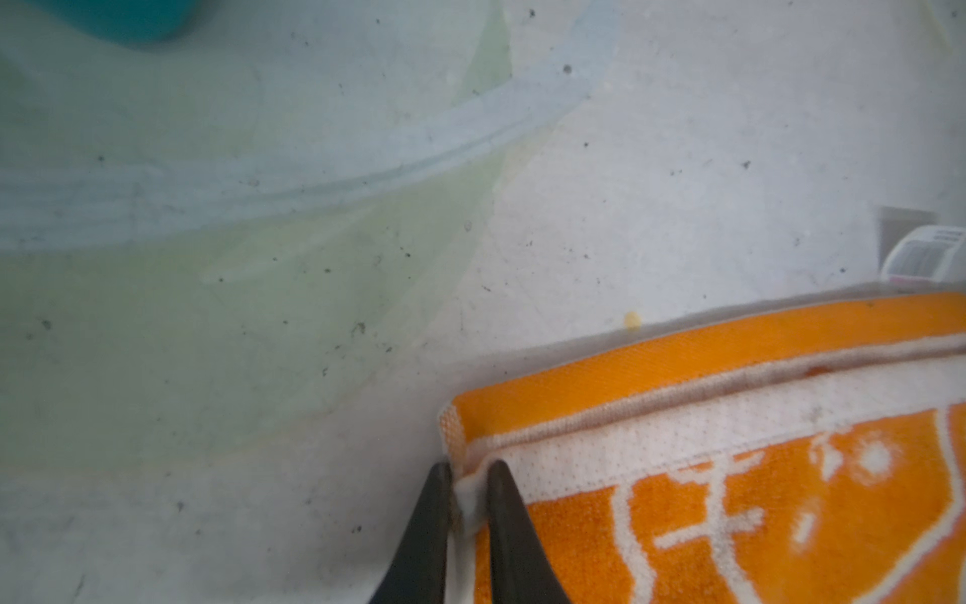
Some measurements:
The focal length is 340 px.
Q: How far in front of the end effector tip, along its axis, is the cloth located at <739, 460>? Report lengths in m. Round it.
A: Approx. 0.01 m.
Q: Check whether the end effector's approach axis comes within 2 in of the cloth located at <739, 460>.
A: No
